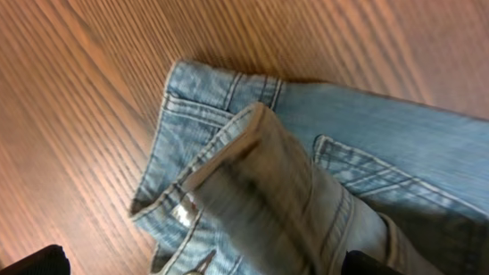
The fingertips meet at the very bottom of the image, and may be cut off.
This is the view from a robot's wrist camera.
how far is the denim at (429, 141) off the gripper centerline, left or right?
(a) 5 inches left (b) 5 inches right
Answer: b
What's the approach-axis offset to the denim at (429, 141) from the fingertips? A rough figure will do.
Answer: 4 inches
